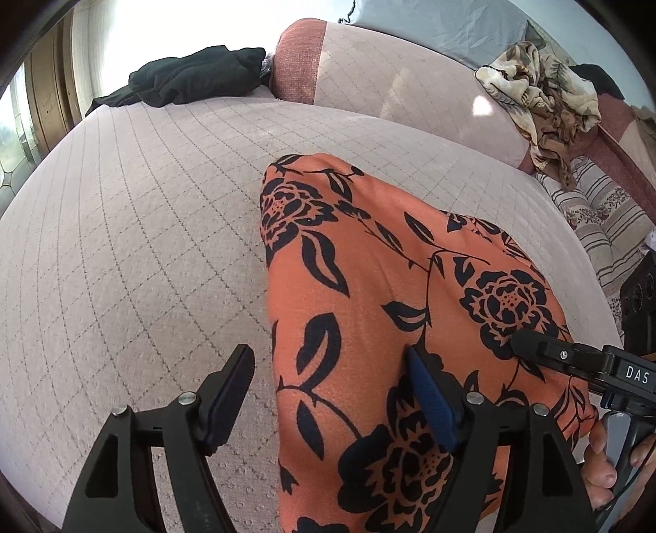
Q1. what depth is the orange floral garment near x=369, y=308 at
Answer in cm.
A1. approx. 10.6 centimetres

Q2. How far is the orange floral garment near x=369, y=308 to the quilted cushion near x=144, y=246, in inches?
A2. approx. 7.1 inches

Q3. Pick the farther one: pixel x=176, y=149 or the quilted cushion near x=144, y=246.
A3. pixel x=176, y=149

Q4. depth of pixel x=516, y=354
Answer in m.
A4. approx. 0.117 metres

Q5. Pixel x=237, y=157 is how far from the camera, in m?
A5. approx. 0.246 metres

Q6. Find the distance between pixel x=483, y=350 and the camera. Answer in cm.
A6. approx. 12.1 centimetres

